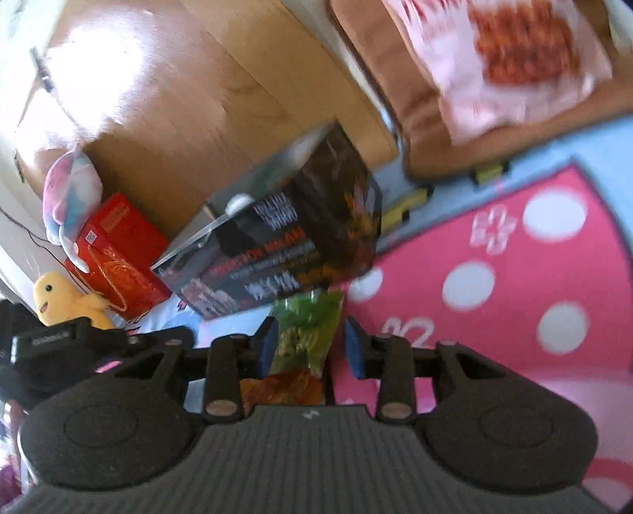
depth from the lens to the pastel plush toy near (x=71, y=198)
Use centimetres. 35.3 cm
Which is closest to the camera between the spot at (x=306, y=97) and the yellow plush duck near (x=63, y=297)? the spot at (x=306, y=97)
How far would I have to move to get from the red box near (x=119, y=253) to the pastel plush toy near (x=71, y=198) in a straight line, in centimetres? 12.8 cm
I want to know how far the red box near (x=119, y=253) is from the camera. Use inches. 16.0 in
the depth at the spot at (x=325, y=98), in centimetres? 31.3 cm
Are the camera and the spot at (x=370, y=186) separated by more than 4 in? yes
